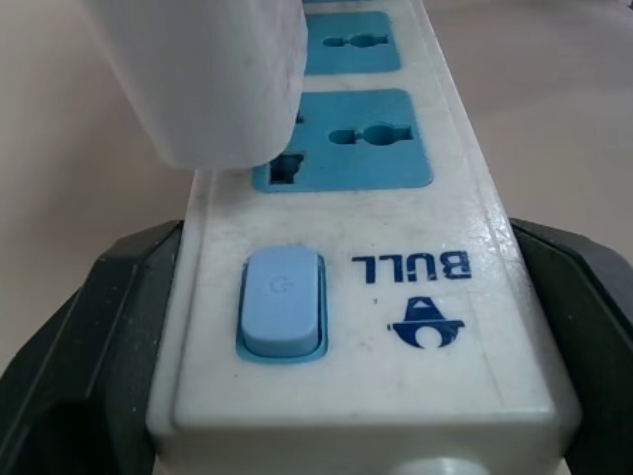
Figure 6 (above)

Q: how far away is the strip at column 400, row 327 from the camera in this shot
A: 8 centimetres
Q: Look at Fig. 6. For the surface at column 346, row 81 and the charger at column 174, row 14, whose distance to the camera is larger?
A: the surface at column 346, row 81
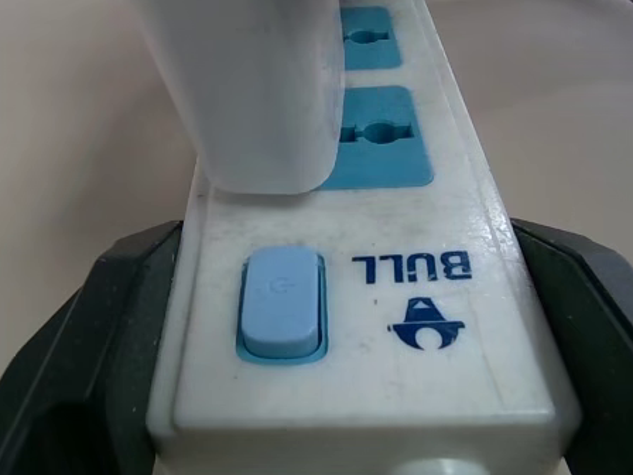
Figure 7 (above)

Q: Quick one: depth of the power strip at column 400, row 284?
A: 9 centimetres
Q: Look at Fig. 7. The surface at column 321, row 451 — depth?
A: 8 centimetres
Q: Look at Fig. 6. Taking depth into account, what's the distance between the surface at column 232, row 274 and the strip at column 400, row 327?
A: 3 centimetres
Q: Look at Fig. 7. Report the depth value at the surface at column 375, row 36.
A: 14 centimetres
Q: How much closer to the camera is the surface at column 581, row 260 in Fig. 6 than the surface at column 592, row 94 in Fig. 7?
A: 10 centimetres
